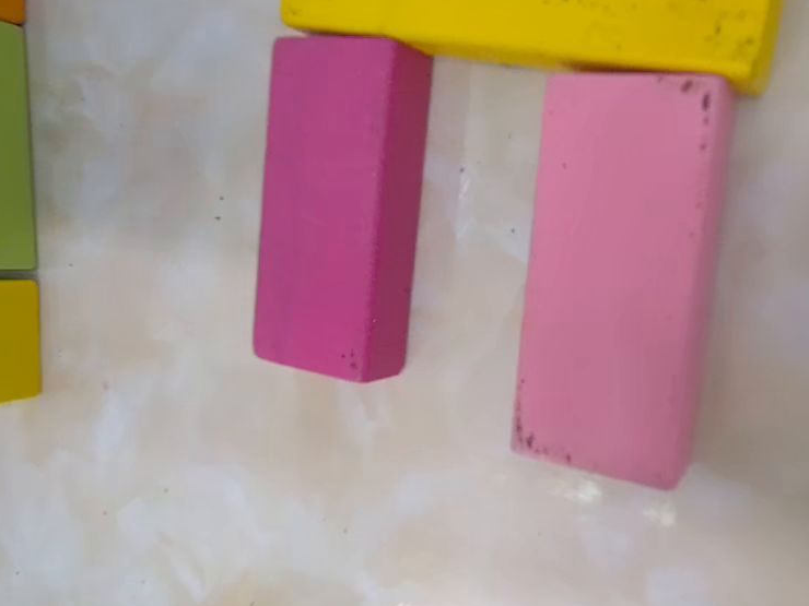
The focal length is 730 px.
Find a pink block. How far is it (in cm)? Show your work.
Pixel: (636, 132)
Edges: (529, 266), (710, 284)
Size in pixels = √((710 − 529)² + (284 − 266)²) = 182 px
True size ≈ 2.9 cm
Depth = focal length × true size / size in pixels = 730 × 2.9 / 182 = 11.6 cm
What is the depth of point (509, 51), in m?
0.13
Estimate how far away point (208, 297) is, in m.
0.17
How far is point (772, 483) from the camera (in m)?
0.12
